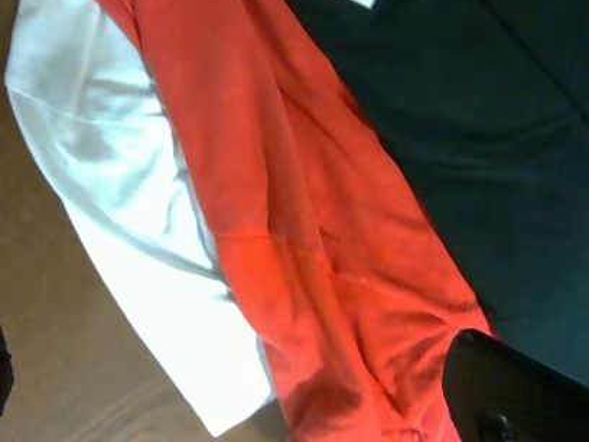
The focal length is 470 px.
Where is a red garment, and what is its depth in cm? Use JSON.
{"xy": [354, 296], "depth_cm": 22.6}
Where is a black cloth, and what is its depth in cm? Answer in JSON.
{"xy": [511, 61], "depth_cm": 19.8}
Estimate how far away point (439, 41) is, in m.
0.20
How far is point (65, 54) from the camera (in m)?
0.23
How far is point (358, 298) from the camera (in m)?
0.23
